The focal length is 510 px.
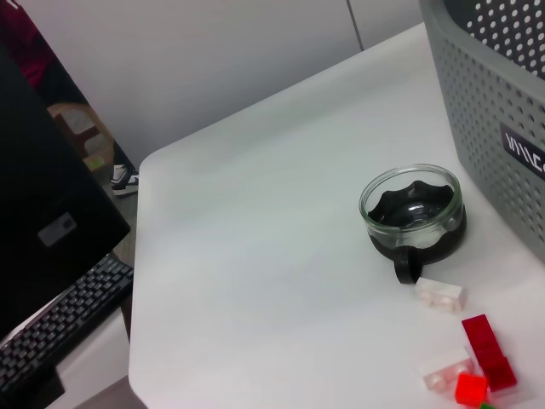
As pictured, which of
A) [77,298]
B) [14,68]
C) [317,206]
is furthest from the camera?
[77,298]

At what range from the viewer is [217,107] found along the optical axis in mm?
768

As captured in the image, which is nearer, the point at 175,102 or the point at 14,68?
the point at 14,68

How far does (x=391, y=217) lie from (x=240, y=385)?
7.05 inches

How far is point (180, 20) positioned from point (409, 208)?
43.1 centimetres

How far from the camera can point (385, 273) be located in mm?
399

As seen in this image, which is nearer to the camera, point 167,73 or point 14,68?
point 14,68

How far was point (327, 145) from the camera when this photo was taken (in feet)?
1.86

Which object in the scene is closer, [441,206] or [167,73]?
[441,206]

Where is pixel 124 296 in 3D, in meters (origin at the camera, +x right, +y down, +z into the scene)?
(-0.243, 0.142, 0.824)

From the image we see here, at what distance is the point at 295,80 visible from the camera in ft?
2.51

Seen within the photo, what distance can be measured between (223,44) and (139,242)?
31.2cm

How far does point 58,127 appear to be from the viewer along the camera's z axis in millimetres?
659

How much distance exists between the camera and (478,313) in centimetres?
34.3

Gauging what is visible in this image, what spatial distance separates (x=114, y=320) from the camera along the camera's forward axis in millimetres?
798

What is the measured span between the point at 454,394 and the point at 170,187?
42.4cm

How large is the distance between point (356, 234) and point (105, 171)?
207.9cm

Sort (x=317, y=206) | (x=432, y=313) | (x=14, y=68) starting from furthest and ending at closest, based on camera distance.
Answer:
(x=14, y=68)
(x=317, y=206)
(x=432, y=313)

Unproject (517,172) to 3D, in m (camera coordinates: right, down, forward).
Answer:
(0.147, -0.022, 0.319)

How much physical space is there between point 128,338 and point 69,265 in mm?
136

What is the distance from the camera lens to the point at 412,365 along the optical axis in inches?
13.13

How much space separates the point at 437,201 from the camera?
0.41 meters

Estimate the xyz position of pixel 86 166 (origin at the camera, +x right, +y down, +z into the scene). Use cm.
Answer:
(-26.1, -5.6, 70.9)
